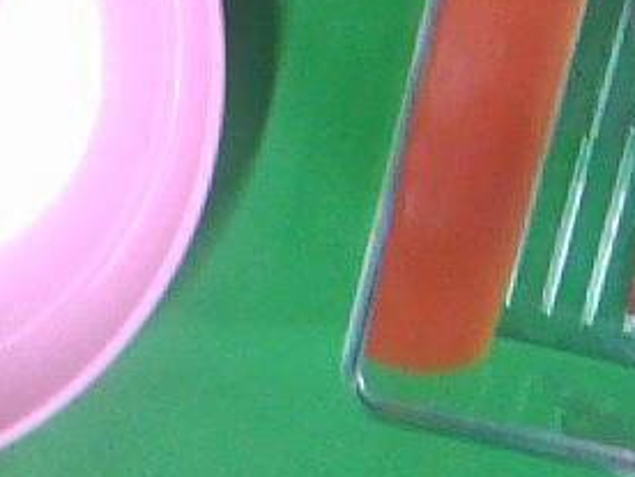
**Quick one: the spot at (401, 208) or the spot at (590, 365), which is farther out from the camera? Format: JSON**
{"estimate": "spot at (590, 365)"}

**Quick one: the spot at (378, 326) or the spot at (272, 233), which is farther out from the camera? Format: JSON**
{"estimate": "spot at (272, 233)"}

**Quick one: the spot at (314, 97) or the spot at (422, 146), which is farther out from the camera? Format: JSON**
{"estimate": "spot at (314, 97)"}

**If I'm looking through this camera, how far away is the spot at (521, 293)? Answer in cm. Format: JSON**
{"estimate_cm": 29.5}

